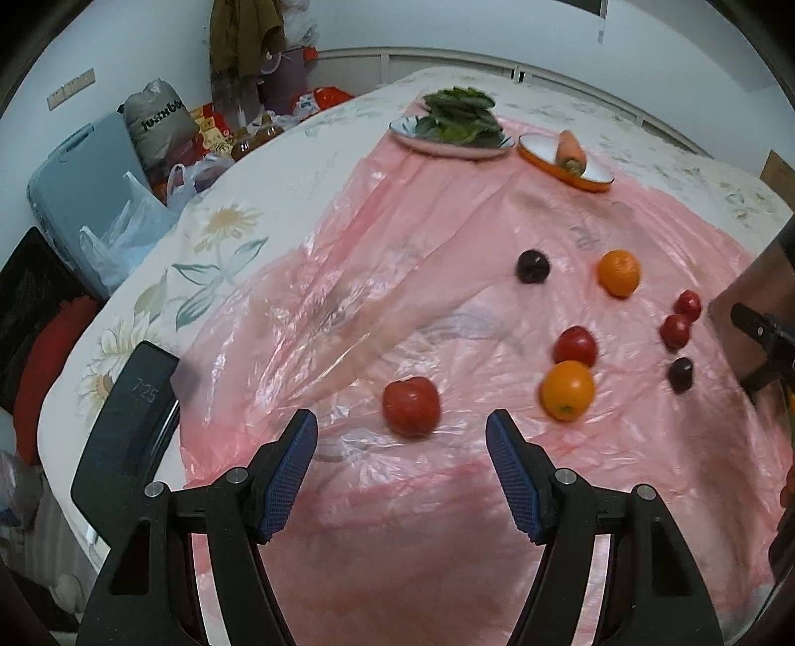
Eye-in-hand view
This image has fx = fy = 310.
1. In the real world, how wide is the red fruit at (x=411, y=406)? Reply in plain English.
roughly 1.2 in
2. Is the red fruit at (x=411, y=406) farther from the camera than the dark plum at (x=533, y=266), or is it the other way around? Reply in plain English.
It's the dark plum.
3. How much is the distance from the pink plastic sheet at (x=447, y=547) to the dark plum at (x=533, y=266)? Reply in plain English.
Roughly 8.1 in.
